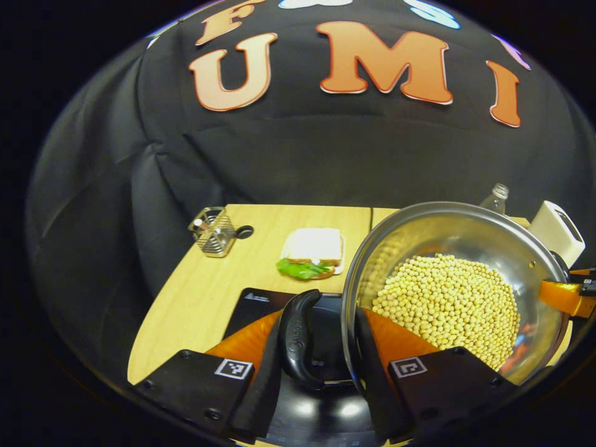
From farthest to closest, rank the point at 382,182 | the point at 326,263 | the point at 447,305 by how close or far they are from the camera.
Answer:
the point at 382,182 → the point at 326,263 → the point at 447,305

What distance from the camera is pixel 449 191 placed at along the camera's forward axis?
0.494m

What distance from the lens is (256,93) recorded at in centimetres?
43.4

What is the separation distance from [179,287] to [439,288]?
50.7cm

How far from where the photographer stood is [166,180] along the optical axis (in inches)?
25.98

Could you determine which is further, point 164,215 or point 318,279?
point 164,215

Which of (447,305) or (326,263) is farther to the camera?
(326,263)

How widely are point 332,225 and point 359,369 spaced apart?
44.8 centimetres

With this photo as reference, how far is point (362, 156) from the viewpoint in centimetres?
51.7

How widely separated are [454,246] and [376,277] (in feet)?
0.420

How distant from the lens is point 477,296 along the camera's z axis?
0.496 feet

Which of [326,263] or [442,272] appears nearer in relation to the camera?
[442,272]

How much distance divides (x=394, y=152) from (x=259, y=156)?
0.406m

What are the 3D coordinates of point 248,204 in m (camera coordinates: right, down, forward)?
(-0.170, -0.074, 0.664)

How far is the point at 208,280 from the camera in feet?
1.321

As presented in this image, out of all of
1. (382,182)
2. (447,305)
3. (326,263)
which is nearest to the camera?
(447,305)

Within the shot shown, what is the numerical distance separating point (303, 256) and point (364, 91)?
48.6 cm

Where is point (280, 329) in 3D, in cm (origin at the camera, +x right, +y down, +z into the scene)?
(-1.3, 8.0, 11.5)

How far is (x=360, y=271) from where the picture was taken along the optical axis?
15.1 cm

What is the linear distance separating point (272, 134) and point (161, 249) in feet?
2.192

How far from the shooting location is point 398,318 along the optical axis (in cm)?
16.6

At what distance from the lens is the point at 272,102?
18.14 inches

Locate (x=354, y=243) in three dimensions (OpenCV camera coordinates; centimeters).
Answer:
(13.3, 5.2, 45.0)
